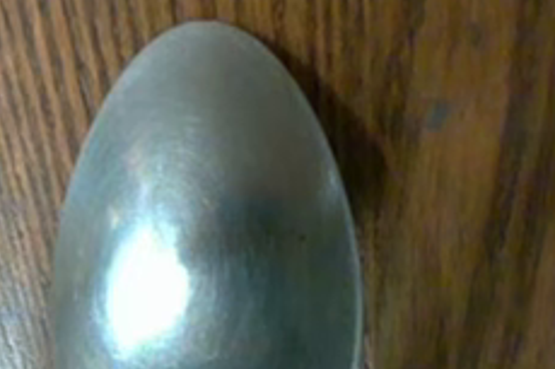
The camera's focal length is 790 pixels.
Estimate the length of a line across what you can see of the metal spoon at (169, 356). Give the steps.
Physical span ~ 2.8 cm
Endpoints: (54, 356), (355, 356)
Span in the image = 355 - 54 = 301 px
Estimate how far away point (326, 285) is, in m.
0.067
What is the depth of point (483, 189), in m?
0.075
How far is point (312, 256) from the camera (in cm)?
6.6
